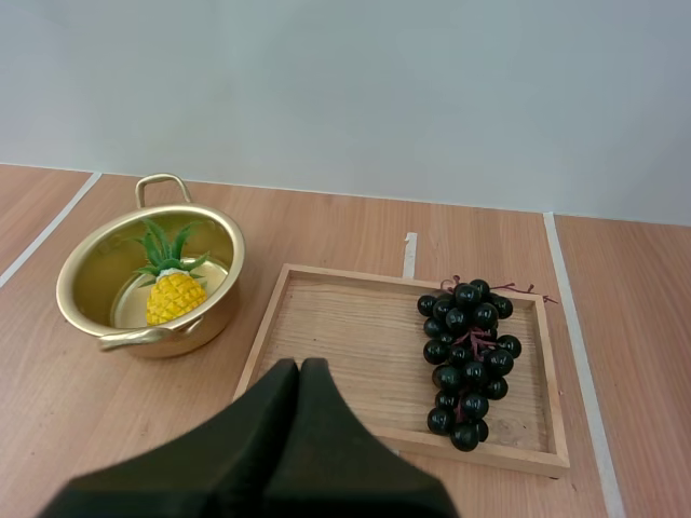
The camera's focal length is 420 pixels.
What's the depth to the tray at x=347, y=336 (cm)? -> That's 39.8 cm.
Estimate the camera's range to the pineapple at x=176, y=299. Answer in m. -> Maybe 0.369 m.
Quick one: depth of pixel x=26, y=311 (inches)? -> About 17.2 in from the camera.
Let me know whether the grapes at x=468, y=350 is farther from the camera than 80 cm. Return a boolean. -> False
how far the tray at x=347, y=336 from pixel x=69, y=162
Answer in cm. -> Approximately 49.1 cm.
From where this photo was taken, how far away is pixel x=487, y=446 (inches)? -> Depth: 12.3 in.
